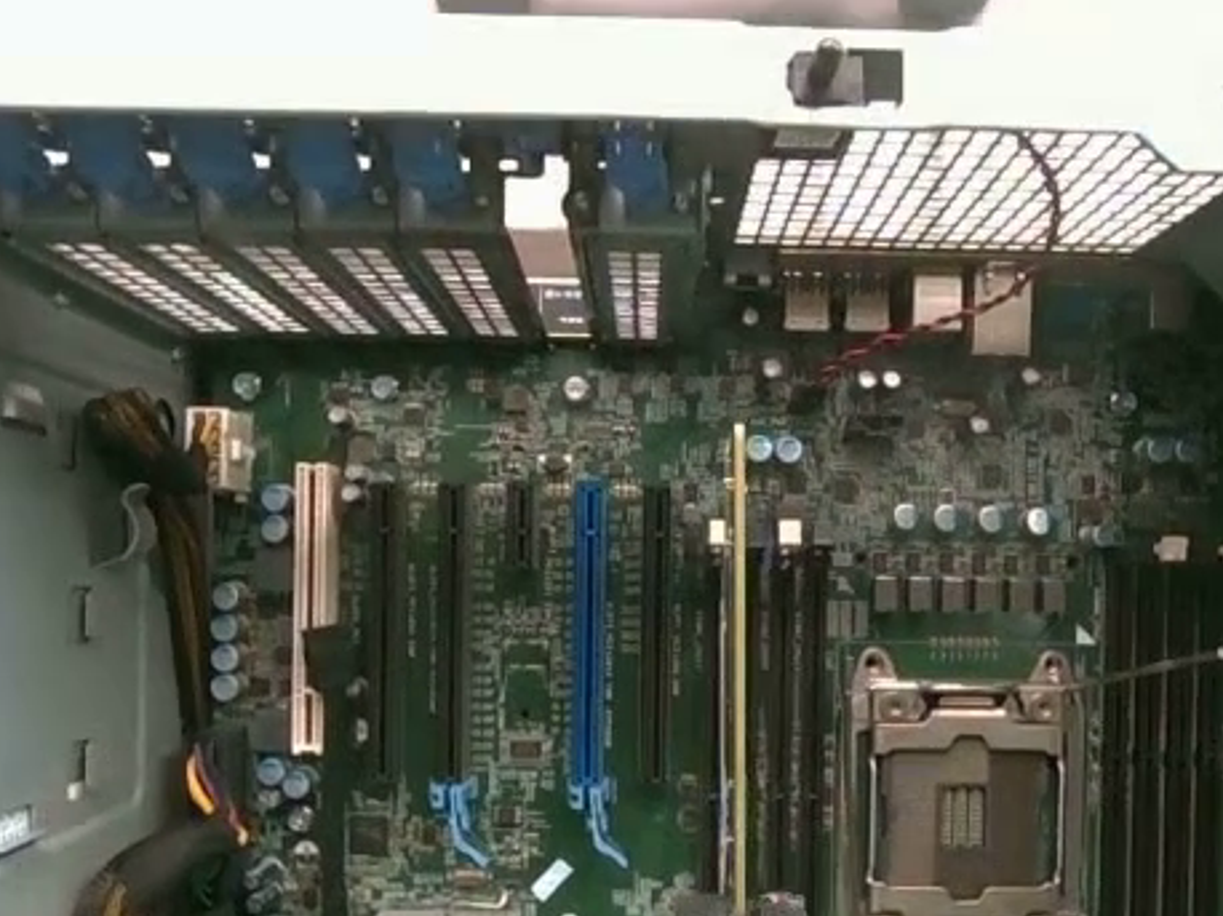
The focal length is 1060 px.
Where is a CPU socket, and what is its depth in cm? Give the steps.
Position in the image: (959, 797)
Edges: (839, 812), (1082, 816)
Span in pixels = √((1082 − 839)² + (816 − 812)²) = 243 px
True span ≈ 7.7 cm
Distance = focal length × true span / span in pixels = 1060 × 7.7 / 243 = 33.6 cm
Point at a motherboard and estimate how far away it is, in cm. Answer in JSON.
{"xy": [596, 634], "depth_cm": 31.4}
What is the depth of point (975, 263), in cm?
29.5
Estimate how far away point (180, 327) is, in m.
0.296
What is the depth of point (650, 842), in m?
0.323
